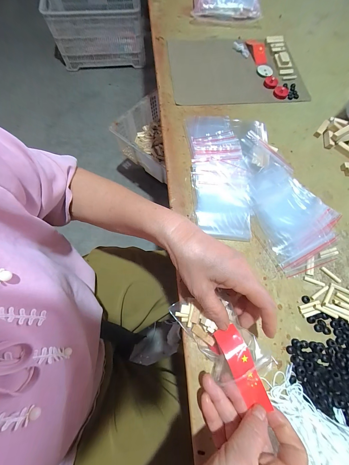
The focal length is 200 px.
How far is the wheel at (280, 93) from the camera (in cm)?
41.3
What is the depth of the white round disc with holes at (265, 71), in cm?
43.9
